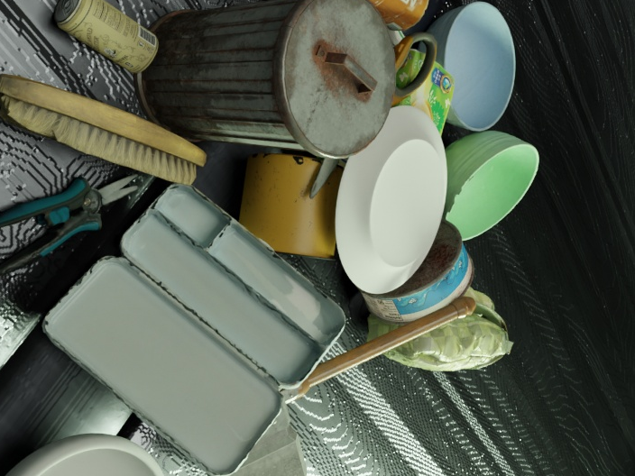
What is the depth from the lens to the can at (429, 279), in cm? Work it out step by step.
Opposite edges: (370, 313), (460, 233)
Real span parallel to the image plane ≈ 13.5 cm
Apparent span = √((460 − 370)² + (313 − 233)²) = 120 px
Focal length ≈ 830 px
Depth = focal length × real span / apparent span = 830 × 13.5 / 120 = 93.4 cm
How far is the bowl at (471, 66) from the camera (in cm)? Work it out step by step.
Opposite edges: (463, 5), (491, 128)
Real span parallel to the image plane ≈ 15.2 cm
Apparent span = √((491 − 463)² + (128 − 5)²) = 126 px
Depth = focal length × real span / apparent span = 830 × 15.2 / 126 = 100.1 cm
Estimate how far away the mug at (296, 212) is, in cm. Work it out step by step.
Opposite edges: (289, 154), (289, 254)
Real span parallel to the image plane ≈ 9.8 cm
Apparent span = 254 − 154 = 100 px
Depth = focal length × real span / apparent span = 830 × 9.8 / 100 = 81.3 cm
